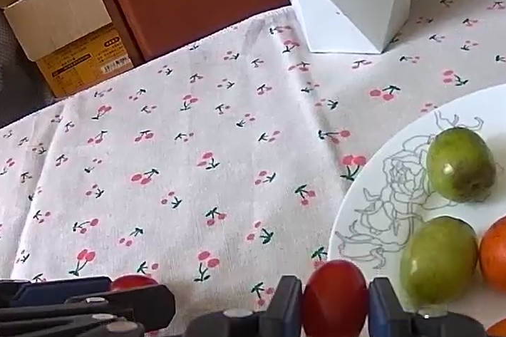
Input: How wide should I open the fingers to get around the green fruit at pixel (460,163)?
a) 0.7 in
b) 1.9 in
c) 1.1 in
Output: c
